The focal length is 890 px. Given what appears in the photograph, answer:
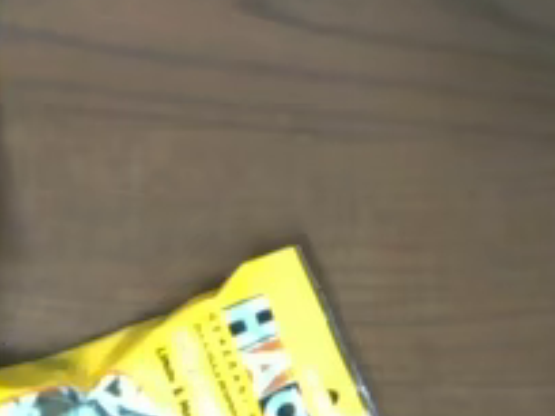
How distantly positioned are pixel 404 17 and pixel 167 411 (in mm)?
208

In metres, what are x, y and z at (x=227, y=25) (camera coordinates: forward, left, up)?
(0.407, 0.024, 0.084)

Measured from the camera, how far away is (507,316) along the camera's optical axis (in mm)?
391

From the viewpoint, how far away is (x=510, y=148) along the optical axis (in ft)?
1.337

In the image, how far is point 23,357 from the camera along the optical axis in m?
0.364

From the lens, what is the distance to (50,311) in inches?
14.56

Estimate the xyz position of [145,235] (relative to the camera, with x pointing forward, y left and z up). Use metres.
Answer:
(0.381, 0.058, -0.012)

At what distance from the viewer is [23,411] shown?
1.102ft

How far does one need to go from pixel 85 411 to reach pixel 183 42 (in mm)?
170

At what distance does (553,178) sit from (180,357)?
0.597ft

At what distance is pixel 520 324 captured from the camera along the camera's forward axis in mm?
391

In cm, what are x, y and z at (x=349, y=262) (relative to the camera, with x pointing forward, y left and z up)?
(38.8, -2.9, -2.3)

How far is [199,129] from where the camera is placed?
39.4 centimetres

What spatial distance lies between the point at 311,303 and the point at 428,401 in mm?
63

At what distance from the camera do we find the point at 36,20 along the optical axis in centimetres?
39.7

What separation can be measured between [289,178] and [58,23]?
0.423 ft

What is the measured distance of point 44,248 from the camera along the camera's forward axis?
1.230 ft

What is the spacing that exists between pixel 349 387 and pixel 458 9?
0.180 meters
